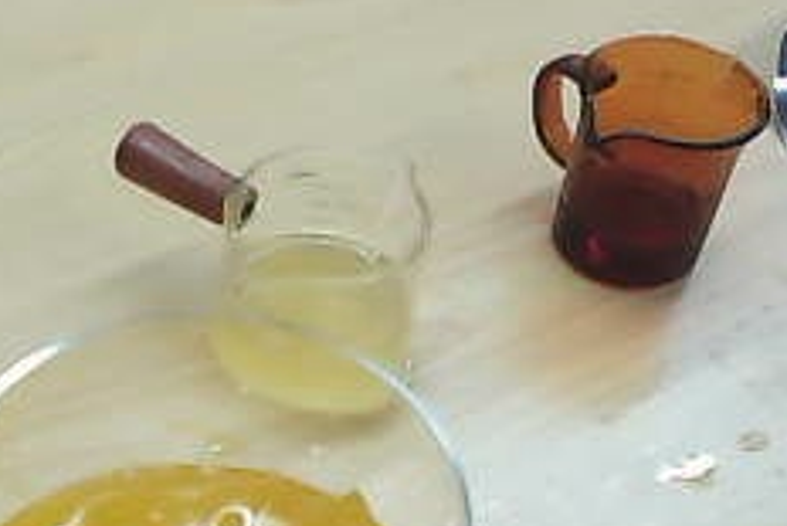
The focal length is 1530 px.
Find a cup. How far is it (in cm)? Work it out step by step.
Pixel: (673, 106)
Opposite edges: (568, 261), (683, 37)
Span in the image = √((683 - 568)² + (261 - 37)²) = 252 px
Physical span ≈ 7.9 cm
Distance from the camera = focal length · physical span / span in the image = 1530 · 7.9 / 252 = 48.0 cm
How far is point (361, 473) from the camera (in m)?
0.450
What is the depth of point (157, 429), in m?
0.457
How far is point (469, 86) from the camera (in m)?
0.579
